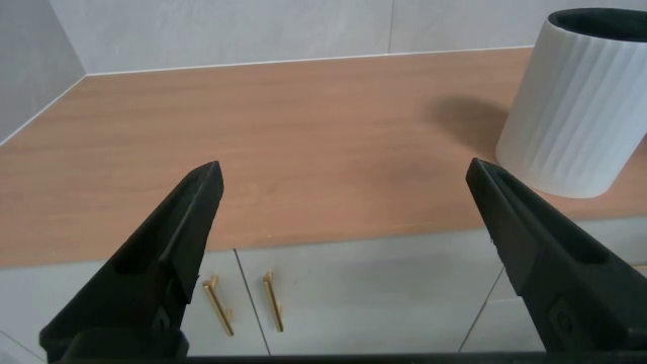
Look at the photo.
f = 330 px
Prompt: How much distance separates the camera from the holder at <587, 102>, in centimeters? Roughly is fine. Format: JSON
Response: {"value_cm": 36}

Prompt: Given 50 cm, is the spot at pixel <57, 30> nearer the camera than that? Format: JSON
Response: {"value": false}

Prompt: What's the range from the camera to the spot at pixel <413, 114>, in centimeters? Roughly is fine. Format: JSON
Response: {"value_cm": 62}

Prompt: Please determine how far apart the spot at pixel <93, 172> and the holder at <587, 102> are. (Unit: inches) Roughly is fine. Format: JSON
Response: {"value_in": 26}

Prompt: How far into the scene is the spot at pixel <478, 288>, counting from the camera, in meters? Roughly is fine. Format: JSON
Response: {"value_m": 0.56}

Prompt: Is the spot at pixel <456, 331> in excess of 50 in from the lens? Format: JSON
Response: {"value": false}

